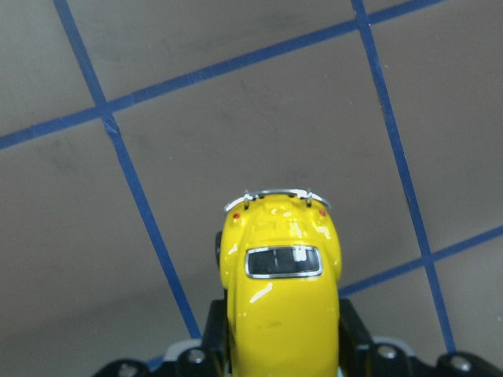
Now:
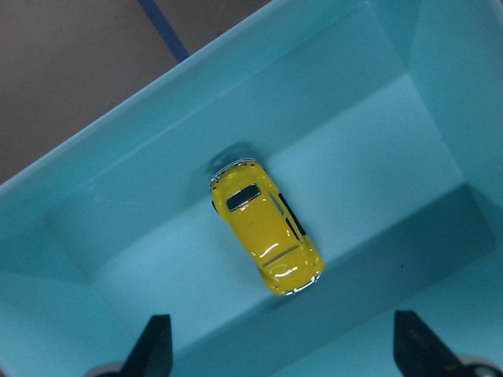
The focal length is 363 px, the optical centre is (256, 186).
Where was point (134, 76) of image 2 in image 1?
[153, 337]
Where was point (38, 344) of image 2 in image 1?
out of view
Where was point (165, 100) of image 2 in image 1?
out of view
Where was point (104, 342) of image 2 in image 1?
out of view
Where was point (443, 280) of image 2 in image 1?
out of view
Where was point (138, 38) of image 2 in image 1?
[164, 311]
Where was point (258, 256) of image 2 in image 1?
out of view
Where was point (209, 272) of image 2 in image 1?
out of view
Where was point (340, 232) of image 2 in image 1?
out of view
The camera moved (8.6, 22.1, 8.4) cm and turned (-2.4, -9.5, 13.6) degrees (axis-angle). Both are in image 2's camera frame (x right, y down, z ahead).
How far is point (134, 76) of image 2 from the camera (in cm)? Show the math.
In image 1: (153, 337)
Lens distortion: small
With the camera's turn undone = (153, 337) rotated by (2.4, 9.5, -13.6) degrees = (251, 328)
Shift in y = 328 - 76 = 252 px
Pixels from centre = 328 - 186 = 142 px
Depth = (focal length × move down - pixels from centre × move ahead) / shift = (363 × 22.1 - 142 × 8.4) / 252 = (8022.3 - 1192.8) / 252 = 6829.5 / 252 = 27.1 cm
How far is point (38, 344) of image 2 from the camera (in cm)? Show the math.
In image 1: out of view, so can't triangulate
Depth ≈ 23.2 cm
